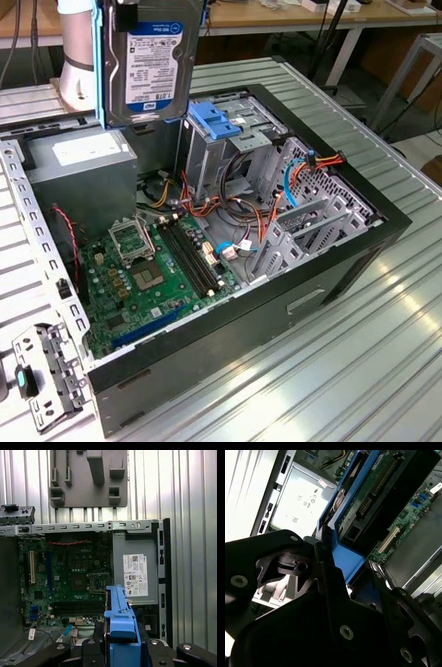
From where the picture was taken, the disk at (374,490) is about 5 inches away.
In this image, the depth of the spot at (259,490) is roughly 11 inches.
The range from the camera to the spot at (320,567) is 4 inches.
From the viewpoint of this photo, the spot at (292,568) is 4 inches away.
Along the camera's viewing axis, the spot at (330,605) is 3 inches out.
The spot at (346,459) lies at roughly 16 inches from the camera.
